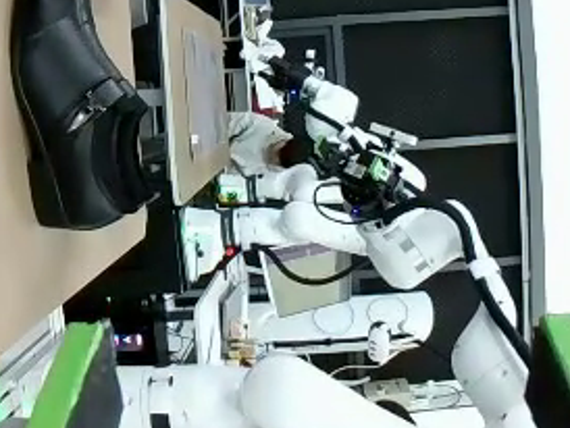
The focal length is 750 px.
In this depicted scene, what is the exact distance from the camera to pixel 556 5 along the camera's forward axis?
13.906 feet

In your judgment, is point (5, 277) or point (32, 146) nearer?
point (5, 277)

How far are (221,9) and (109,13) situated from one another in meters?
3.46

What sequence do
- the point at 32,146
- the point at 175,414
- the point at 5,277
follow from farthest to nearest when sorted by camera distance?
the point at 175,414 > the point at 32,146 > the point at 5,277

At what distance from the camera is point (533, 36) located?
4.33 m

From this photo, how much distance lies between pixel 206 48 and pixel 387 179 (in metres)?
1.47

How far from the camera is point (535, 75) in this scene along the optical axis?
435.2 cm

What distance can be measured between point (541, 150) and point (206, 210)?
2.84 m

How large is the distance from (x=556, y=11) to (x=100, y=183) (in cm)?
414.9

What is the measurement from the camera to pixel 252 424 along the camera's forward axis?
0.98 metres

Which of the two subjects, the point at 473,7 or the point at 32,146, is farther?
the point at 473,7

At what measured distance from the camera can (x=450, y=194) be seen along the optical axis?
16.224 feet

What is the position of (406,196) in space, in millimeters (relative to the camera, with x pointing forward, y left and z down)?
(1204, -195, -27)

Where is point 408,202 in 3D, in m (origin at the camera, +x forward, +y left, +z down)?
(1.221, -0.201, -0.017)

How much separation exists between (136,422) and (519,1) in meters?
4.16

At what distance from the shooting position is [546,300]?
4.58 m

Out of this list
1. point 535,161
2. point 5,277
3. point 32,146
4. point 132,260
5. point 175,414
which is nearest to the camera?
point 5,277

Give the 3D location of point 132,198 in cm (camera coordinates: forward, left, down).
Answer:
(76.1, 15.6, -1.4)

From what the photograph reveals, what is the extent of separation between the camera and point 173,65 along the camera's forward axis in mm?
1963

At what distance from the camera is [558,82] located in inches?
170.00

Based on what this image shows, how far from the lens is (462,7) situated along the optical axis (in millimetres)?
4684

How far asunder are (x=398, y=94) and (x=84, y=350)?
4.84 m
